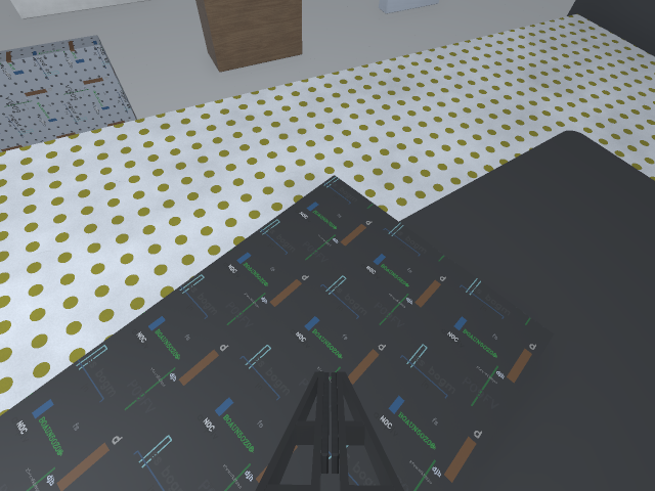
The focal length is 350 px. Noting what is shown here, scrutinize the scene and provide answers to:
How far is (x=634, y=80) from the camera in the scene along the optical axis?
364mm

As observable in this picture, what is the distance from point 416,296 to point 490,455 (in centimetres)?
8.3

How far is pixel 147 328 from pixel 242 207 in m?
0.101

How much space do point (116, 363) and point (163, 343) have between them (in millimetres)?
22

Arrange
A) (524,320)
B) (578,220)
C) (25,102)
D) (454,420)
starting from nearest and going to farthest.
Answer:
(454,420) → (524,320) → (578,220) → (25,102)

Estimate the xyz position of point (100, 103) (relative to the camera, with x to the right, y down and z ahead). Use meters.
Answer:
(-0.855, -0.535, 1.320)

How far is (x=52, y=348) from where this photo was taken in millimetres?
186

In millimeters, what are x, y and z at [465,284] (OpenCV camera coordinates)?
(80, 23, 203)

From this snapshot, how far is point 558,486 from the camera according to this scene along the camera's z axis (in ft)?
0.531

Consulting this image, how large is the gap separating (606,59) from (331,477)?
49.0 cm

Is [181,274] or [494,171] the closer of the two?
[181,274]

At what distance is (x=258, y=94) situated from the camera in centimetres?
31.8

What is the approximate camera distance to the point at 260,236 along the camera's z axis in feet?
0.705

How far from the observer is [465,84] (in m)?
0.344

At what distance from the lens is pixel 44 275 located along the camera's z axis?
209mm

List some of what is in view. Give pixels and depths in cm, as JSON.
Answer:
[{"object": "book", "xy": [260, 353], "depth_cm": 17.6}]

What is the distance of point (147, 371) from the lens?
16.8cm

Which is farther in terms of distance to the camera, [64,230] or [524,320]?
[64,230]
